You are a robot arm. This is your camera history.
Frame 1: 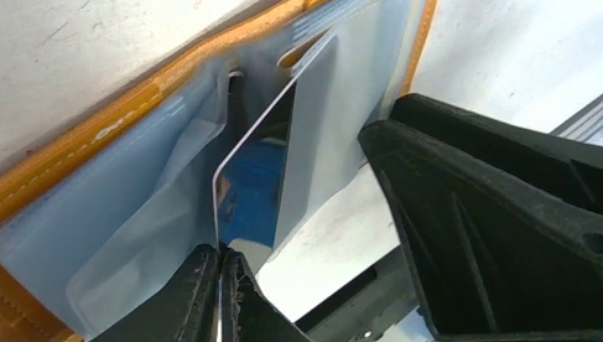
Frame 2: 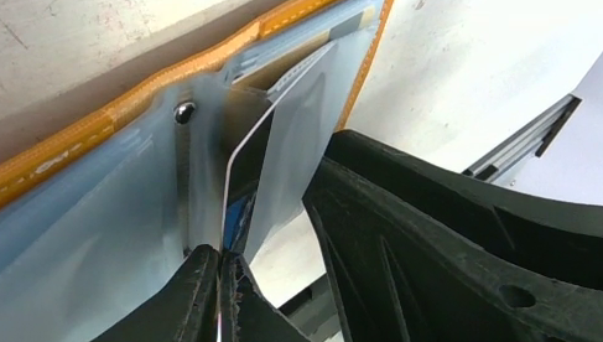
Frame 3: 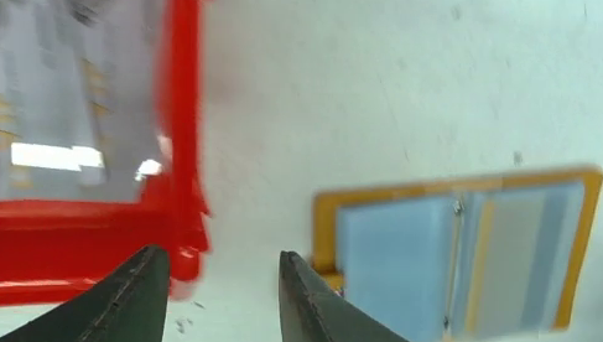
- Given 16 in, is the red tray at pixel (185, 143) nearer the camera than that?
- Yes.
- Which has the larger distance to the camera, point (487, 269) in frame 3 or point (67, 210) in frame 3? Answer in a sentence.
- Checking point (487, 269) in frame 3 against point (67, 210) in frame 3, the farther from the camera turns out to be point (487, 269) in frame 3.
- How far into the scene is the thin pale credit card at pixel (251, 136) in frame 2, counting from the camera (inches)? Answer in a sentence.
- In camera coordinates, the thin pale credit card at pixel (251, 136) in frame 2 has a depth of 5.2 in.
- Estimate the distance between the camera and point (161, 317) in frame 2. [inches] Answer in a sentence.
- Point (161, 317) in frame 2 has a depth from the camera of 3.5 in.
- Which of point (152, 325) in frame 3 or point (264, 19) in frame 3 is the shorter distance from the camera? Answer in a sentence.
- Out of point (152, 325) in frame 3 and point (264, 19) in frame 3, closest to the camera is point (152, 325) in frame 3.
